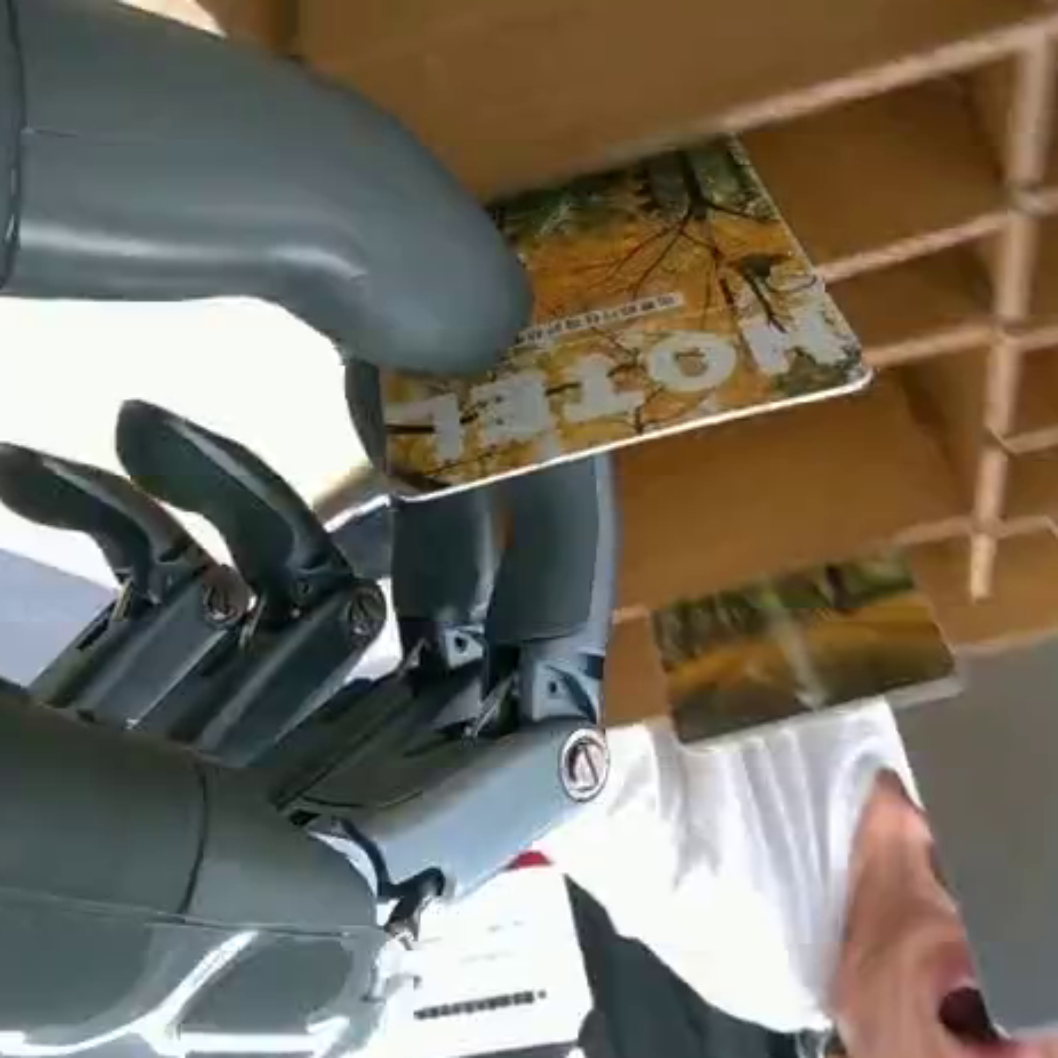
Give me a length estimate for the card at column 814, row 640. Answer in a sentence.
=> Tip to tip, the card at column 814, row 640 measures about 5.6 cm.
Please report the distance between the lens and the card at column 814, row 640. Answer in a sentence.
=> The picture puts the card at column 814, row 640 at a depth of 20.7 cm.
